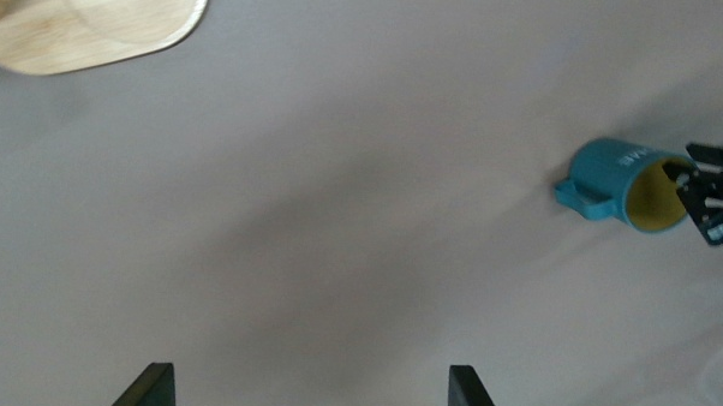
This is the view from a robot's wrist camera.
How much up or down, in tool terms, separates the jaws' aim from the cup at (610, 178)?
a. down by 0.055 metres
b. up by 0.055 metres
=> b
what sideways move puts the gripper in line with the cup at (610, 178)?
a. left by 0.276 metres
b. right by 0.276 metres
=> b
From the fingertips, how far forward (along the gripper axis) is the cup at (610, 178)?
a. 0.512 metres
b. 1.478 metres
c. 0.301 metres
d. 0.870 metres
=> c
